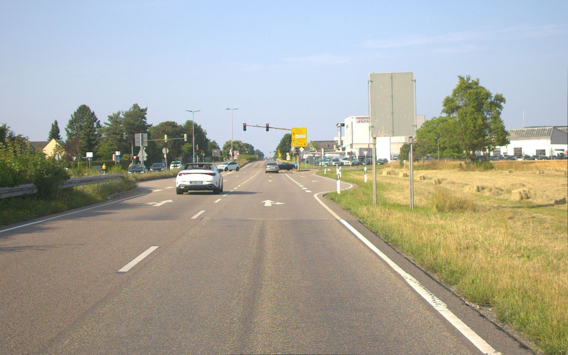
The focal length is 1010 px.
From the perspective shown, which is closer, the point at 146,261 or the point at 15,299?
the point at 15,299

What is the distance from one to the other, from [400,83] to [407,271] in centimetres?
1863

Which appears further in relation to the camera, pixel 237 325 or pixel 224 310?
pixel 224 310

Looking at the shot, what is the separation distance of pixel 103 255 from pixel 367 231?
686 centimetres

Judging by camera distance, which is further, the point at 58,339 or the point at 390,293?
the point at 390,293

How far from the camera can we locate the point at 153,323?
369 inches

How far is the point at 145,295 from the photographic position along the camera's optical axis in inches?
443

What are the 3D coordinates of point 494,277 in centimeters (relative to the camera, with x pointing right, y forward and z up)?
(271, 1290, -130)

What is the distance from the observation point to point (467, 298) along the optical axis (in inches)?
454

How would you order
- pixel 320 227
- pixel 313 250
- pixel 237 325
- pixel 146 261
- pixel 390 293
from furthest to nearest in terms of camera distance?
pixel 320 227 > pixel 313 250 > pixel 146 261 > pixel 390 293 > pixel 237 325

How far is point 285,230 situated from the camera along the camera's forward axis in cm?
2116

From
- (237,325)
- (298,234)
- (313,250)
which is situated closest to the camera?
(237,325)

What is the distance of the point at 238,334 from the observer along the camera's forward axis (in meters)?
8.84

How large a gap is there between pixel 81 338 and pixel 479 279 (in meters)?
5.50

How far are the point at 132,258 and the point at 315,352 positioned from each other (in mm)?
7795

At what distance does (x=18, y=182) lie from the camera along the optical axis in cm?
2540

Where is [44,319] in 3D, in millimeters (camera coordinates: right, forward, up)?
(-2238, 9543, -1356)

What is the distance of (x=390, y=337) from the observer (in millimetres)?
8851

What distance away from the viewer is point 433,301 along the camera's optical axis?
427 inches

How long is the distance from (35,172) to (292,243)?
12125 mm

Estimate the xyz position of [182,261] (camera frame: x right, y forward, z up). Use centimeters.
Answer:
(-147, 1492, -128)

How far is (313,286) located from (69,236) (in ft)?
27.8

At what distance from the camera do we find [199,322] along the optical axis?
9.48 meters
